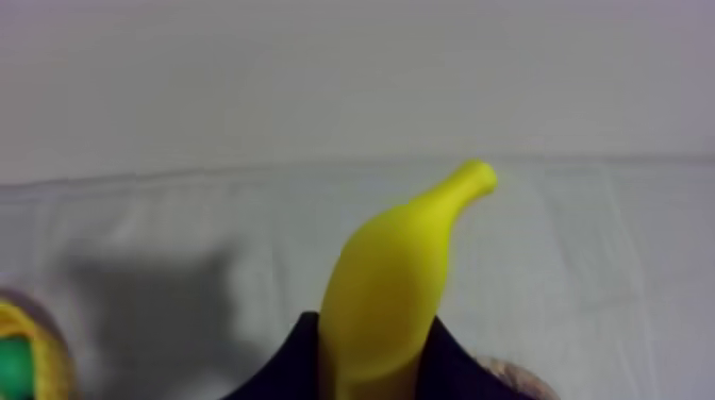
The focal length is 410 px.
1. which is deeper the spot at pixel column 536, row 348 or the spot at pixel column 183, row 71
From the camera's viewpoint, the farther of the spot at pixel column 536, row 348 and the spot at pixel column 183, row 71 is the spot at pixel column 536, row 348.
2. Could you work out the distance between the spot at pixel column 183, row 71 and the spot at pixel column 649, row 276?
Measured point to point, the spot at pixel column 183, row 71 and the spot at pixel column 649, row 276 are 648 mm apart.
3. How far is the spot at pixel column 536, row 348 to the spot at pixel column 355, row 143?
A string stretched from the spot at pixel column 536, row 348 to the spot at pixel column 355, row 143 would measure 322 mm.
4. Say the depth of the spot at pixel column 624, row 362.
The distance between the lens and the spot at pixel column 624, row 362 is 429 mm.
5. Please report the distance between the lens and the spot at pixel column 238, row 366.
In this image, the depth of the spot at pixel column 238, row 366 is roughly 384 mm.
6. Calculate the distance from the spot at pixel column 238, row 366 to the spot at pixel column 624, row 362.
The spot at pixel column 624, row 362 lies at a distance from the spot at pixel column 238, row 366 of about 476 mm.
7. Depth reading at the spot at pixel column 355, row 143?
The z-distance from the camera to the spot at pixel column 355, row 143 is 464 mm.
